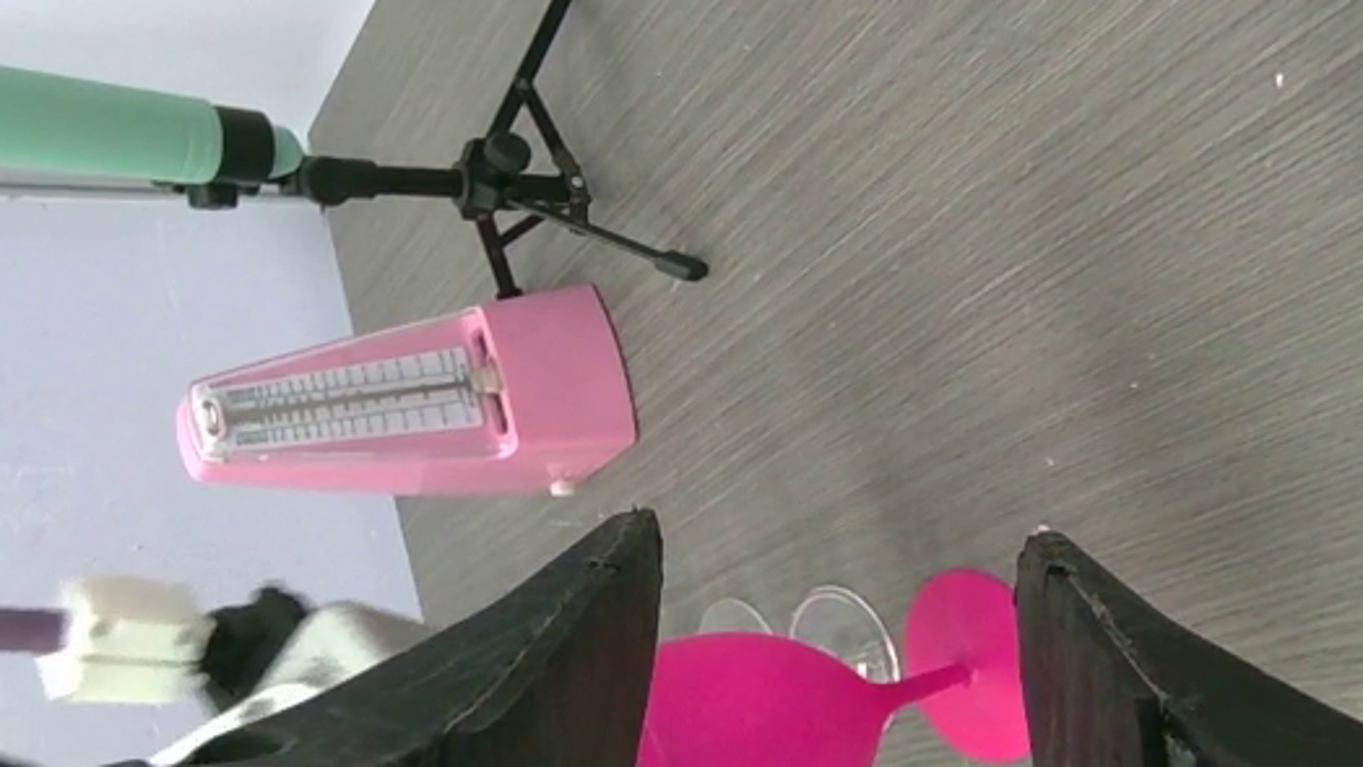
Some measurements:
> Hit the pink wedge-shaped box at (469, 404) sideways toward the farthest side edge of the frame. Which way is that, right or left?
right
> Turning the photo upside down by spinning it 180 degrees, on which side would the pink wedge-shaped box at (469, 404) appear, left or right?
right
